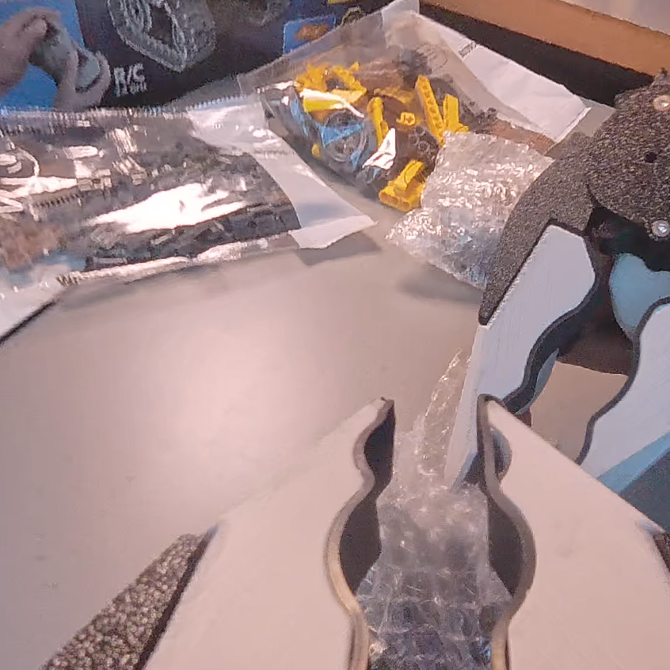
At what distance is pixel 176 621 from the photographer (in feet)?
0.262

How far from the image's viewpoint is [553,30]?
601 millimetres

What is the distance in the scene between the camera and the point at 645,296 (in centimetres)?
22.2

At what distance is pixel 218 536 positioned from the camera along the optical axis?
9.5 centimetres

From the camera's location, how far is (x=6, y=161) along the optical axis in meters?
0.412

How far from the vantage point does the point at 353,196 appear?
1.483 ft

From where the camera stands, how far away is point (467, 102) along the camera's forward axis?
0.515m

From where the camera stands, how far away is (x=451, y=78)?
520mm

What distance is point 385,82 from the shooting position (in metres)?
0.487

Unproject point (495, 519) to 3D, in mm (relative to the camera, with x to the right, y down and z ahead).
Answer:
(29, 33, 106)
